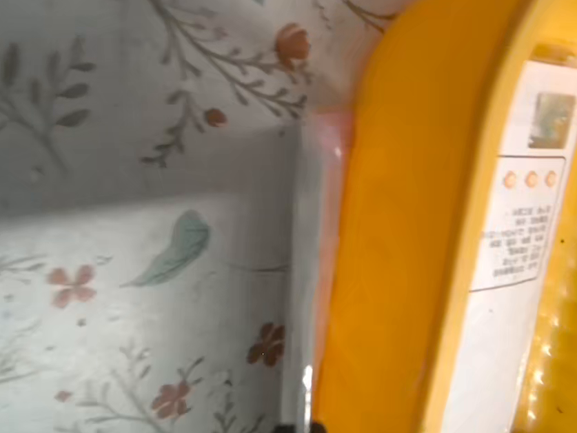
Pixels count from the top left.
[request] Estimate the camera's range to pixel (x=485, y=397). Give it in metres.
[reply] Somewhere near 0.212 metres.
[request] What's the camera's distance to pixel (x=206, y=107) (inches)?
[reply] About 5.1 inches from the camera.
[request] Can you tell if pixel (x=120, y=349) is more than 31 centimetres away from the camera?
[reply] no
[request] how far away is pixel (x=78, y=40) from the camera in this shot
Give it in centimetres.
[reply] Estimated at 11.0 centimetres.
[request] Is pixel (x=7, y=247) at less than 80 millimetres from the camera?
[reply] no
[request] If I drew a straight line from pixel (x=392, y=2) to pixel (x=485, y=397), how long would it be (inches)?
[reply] Close to 6.5 inches.
